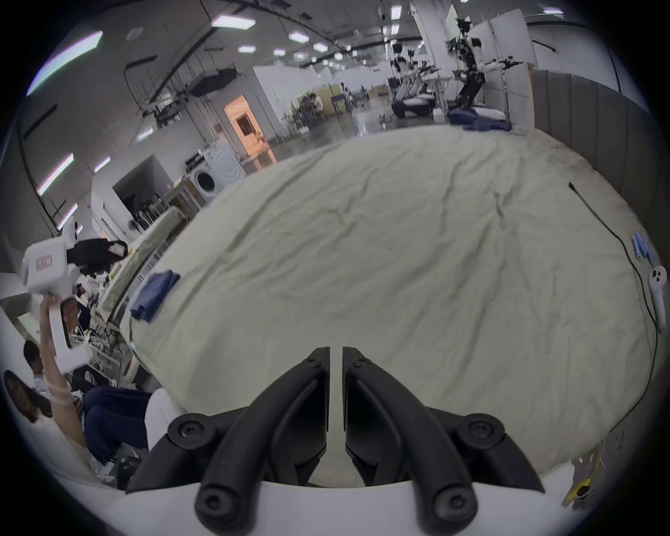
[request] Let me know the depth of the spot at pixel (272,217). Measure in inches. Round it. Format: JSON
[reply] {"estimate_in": 20}
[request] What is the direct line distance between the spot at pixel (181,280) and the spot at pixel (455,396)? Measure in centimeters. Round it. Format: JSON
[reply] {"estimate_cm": 68}
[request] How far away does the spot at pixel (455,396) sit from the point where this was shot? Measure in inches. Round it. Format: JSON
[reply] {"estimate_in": 6}
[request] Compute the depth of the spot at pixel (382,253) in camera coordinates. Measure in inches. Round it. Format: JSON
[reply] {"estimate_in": 11}
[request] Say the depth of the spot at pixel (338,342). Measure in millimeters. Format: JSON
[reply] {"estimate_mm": 223}
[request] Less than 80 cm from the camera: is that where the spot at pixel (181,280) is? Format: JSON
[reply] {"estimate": true}
